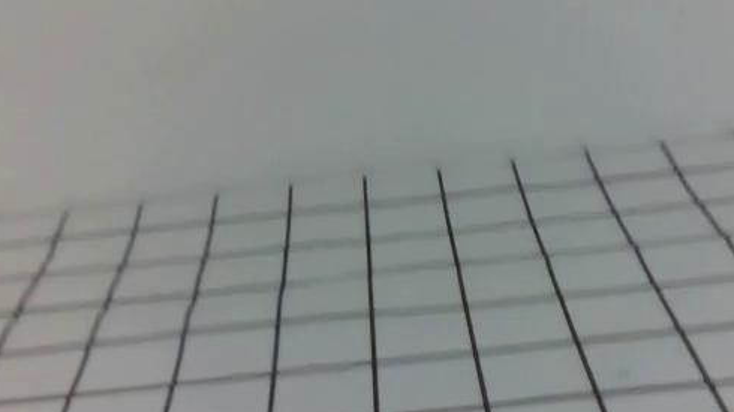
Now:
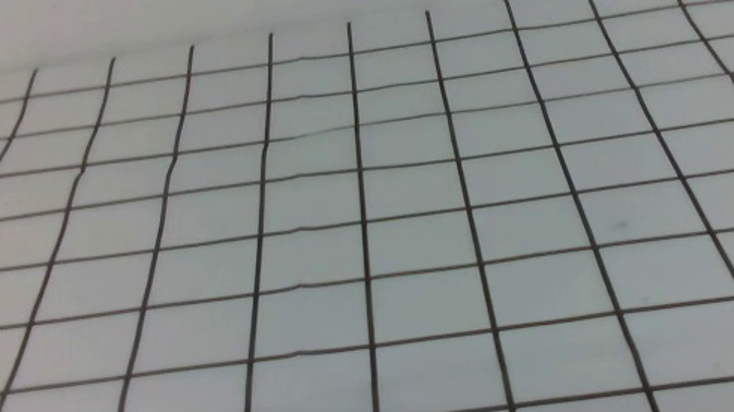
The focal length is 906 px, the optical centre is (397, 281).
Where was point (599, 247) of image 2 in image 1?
[602, 395]
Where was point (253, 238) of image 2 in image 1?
[267, 376]
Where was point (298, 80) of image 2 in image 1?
[315, 227]
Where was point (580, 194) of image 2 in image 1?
[583, 344]
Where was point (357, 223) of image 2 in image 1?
[367, 364]
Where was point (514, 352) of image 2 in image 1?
out of view
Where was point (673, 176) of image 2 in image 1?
[672, 329]
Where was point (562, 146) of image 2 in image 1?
[566, 297]
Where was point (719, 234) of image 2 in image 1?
[718, 386]
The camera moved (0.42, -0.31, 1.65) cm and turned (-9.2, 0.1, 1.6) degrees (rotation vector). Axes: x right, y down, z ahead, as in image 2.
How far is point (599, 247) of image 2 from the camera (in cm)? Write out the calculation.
Match in image 1: (602, 395)
Lens distortion: small
Without the rotation = (602, 395) rotated by (9.2, -0.1, -1.6) degrees = (600, 243)
Parallax in y = 243 - 247 = -4 px, too small to triangulate
Depth by eye ≈ 42.8 cm
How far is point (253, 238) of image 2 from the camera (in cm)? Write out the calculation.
Match in image 1: (267, 376)
Lens distortion: small
Without the rotation = (267, 376) rotated by (9.2, -0.1, -1.6) degrees = (267, 234)
Parallax in x = 267 - 253 = 14 px
Pixels from centre = 267 - 397 = -130 px
Depth = (focal length × move right - pixels from centre × move ahead) / parallax = (906 × 0.42 - (-130) × 1.65) / 14 = (380.52 - (-214.5)) / 14 = 595.02 / 14 = 42.5 cm
